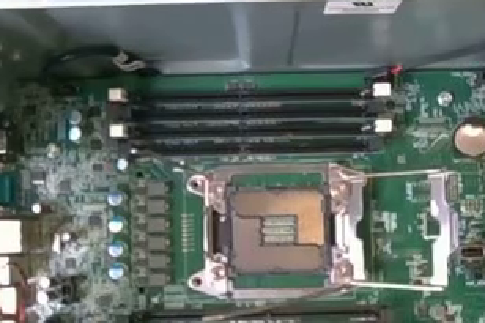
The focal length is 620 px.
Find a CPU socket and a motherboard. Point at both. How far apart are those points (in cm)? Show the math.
CPU socket: pixel (279, 219), depth ≈ 35.7 cm
Motherboard: pixel (251, 246), depth ≈ 35.6 cm
Gap in the image plane ≈ 2.2 cm
Depth gap = 35.7 − 35.6 = 0.1 cm
Total distance = √(gap in the image plane² + depth gap²) = √(2.2² + 0.1²) = 2.2 cm
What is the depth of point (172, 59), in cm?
33.3
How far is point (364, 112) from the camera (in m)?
0.355
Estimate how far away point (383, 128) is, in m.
0.343
